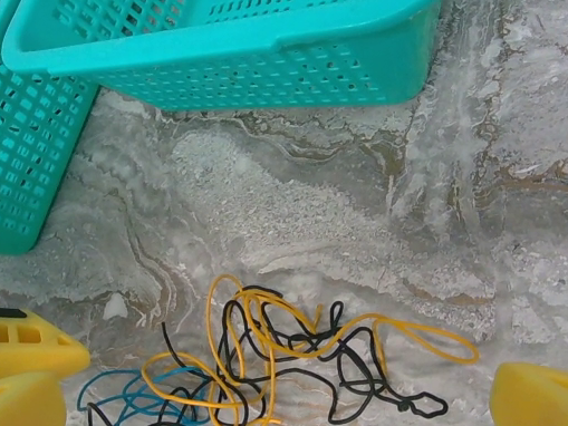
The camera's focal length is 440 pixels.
Query: Distance from camera: which is greater, the spot at pixel [224, 284] or the spot at pixel [421, 210]?
Result: The spot at pixel [224, 284] is the farther one.
Query: Estimate the distance between the camera and the spot at pixel [221, 205].
Result: The depth is 0.277 metres.
Query: More than 0.2 metres between the camera and the spot at pixel [240, 325]?
Result: Yes.
Query: i need the depth for the spot at pixel [116, 274]
Result: Estimated at 0.295 metres.
Query: Kindly provide the distance between the spot at pixel [116, 274] and the spot at pixel [468, 151].
Result: About 0.232 metres.
